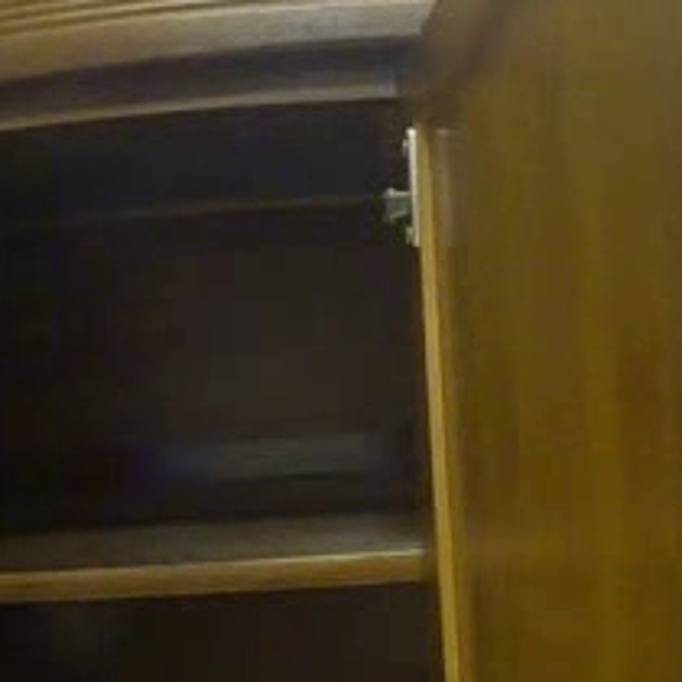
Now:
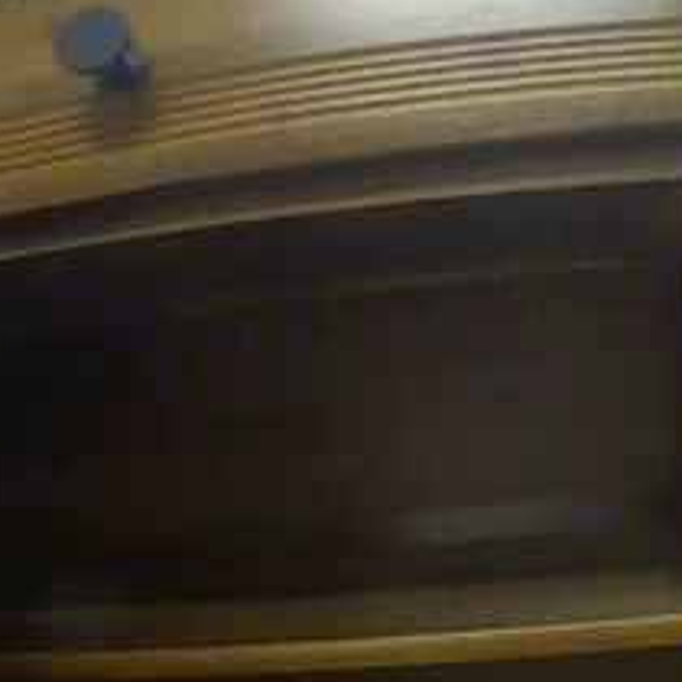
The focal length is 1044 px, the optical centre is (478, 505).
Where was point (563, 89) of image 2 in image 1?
[258, 8]
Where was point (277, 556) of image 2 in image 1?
[12, 494]
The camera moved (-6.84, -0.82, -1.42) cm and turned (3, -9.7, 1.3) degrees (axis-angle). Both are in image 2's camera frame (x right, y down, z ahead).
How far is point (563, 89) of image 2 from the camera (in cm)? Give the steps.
Match in image 1: (258, 8)
Lens distortion: too large to triangulate
Depth by eye: about 43.4 cm
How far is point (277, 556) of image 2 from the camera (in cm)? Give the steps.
Match in image 1: (12, 494)
Lens distortion: too large to triangulate
Depth by eye: about 81.1 cm
